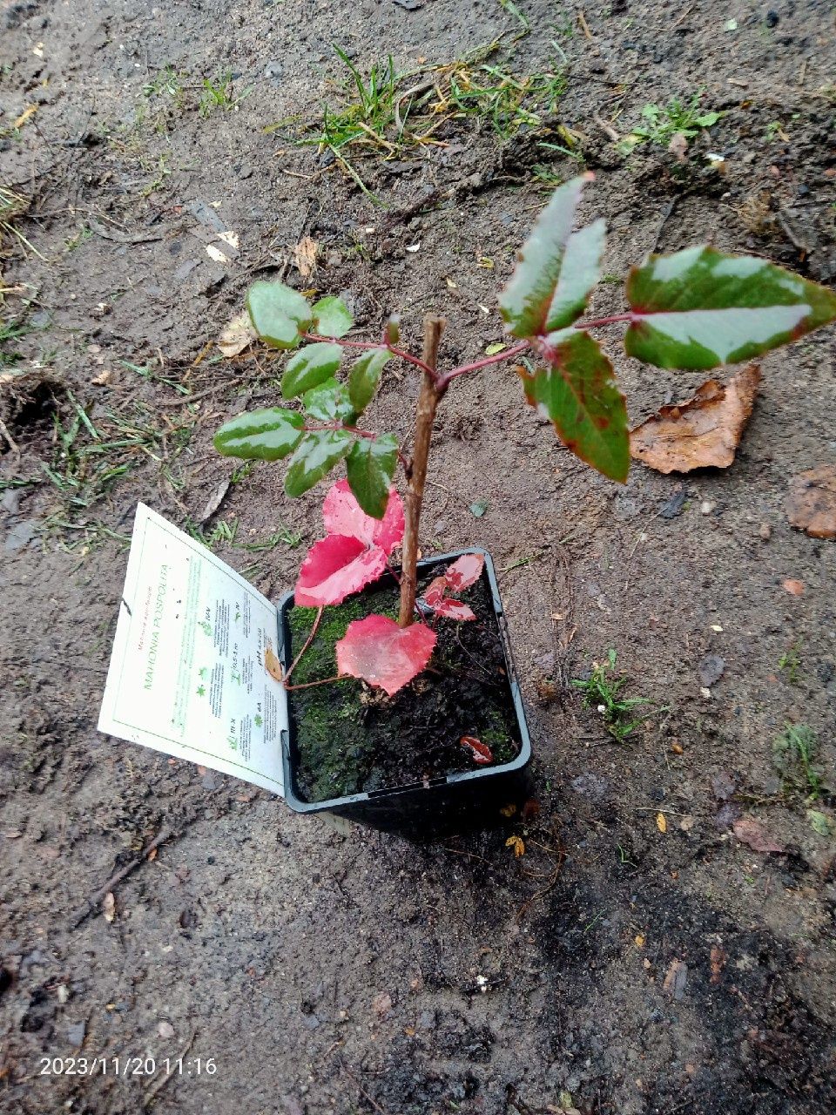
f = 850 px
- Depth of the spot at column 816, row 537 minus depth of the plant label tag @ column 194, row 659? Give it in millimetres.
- 146 millimeters.
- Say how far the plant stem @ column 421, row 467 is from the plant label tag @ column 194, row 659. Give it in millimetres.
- 125 millimeters.
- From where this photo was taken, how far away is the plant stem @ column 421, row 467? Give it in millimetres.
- 302 millimeters.
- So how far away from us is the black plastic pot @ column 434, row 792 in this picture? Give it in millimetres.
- 378 millimeters.
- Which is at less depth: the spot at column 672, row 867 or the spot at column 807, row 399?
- The spot at column 672, row 867.
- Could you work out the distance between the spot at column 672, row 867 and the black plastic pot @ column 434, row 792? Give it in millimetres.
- 141 millimeters.
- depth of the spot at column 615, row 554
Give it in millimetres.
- 517 millimeters.
